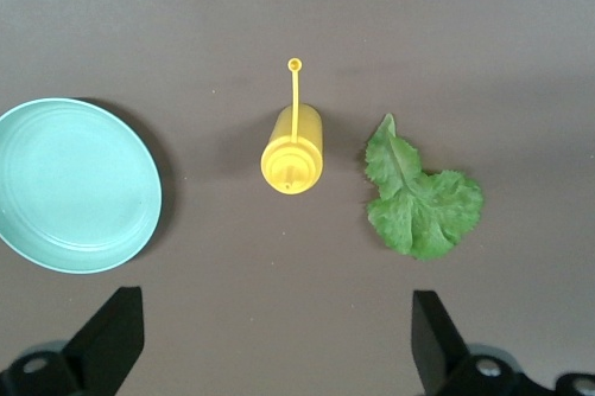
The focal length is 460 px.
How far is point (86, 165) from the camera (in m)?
0.497
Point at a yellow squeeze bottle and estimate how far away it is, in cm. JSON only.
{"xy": [291, 160], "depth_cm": 33.9}
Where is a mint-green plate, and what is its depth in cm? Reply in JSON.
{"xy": [69, 184], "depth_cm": 50.2}
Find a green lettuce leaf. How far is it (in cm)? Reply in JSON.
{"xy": [423, 214], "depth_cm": 49.9}
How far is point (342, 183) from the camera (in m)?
0.502
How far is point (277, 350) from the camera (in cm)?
55.7
